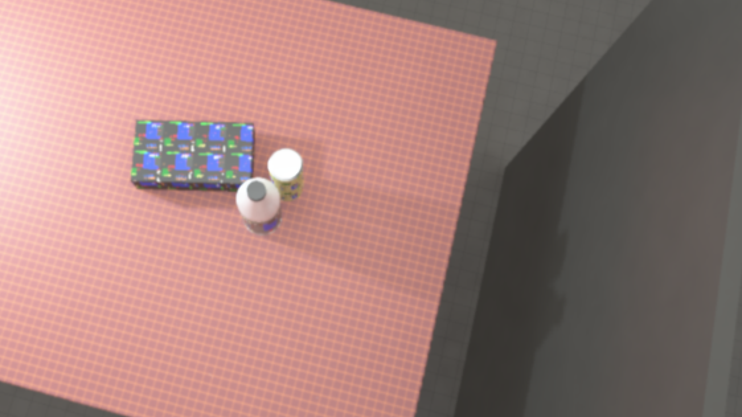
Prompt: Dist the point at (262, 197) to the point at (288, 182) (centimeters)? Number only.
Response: 7

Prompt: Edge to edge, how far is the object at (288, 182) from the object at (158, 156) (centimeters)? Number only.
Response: 3

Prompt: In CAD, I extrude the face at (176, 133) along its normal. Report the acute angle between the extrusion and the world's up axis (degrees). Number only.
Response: 0

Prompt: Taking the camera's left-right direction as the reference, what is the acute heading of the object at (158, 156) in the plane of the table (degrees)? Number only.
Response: 0

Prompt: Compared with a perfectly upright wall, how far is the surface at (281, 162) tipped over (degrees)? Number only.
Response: 89

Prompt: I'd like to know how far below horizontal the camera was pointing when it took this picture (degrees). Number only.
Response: 75

